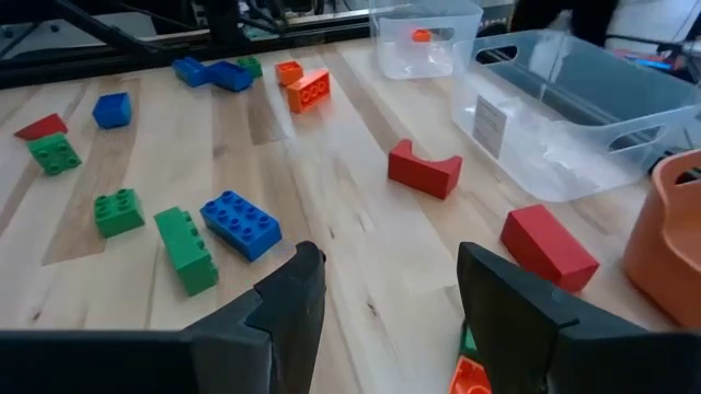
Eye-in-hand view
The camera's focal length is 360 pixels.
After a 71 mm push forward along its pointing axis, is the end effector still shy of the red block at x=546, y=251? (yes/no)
Yes.
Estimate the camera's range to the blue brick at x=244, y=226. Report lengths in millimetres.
276
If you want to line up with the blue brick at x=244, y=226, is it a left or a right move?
left
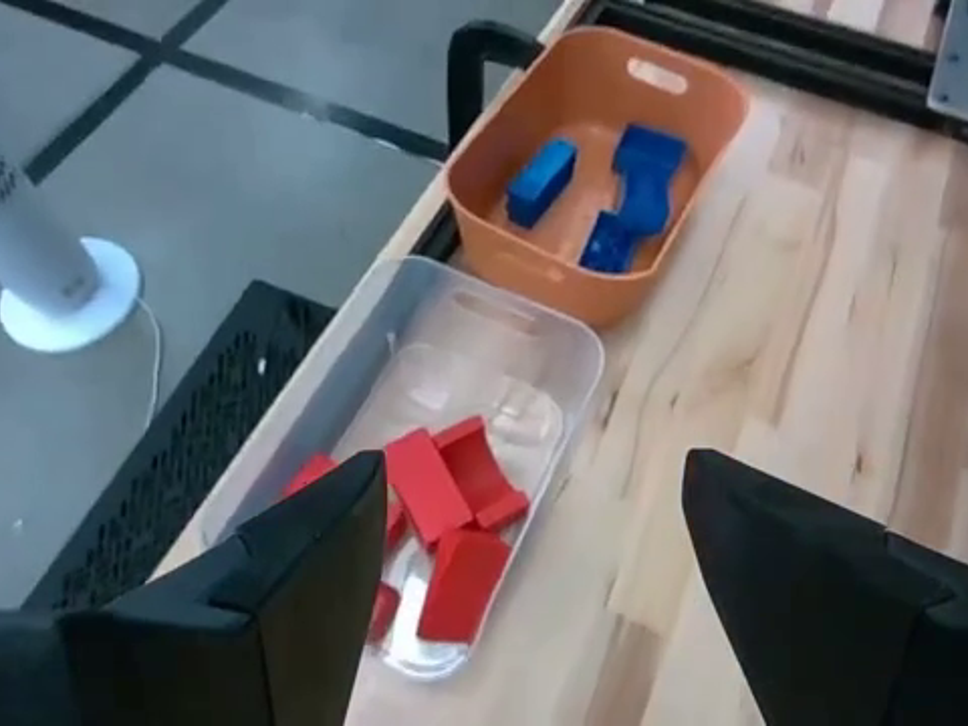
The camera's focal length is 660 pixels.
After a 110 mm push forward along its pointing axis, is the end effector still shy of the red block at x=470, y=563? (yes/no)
Yes.
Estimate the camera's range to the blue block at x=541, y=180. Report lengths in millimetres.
465
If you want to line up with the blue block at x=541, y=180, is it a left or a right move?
right
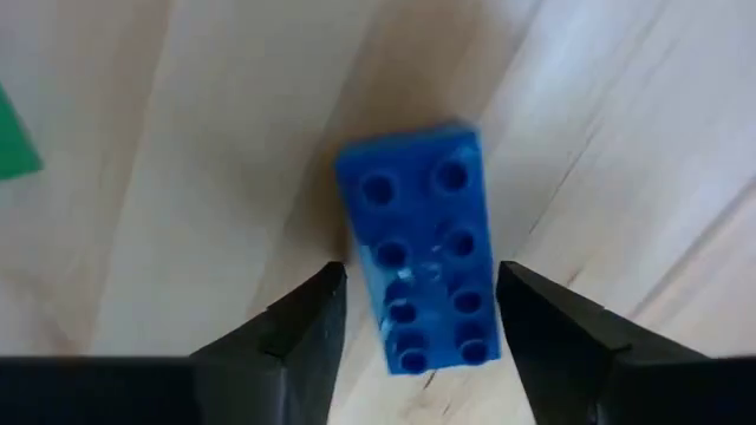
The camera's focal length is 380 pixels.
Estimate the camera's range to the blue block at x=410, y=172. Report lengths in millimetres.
88
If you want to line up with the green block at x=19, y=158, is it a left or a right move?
left
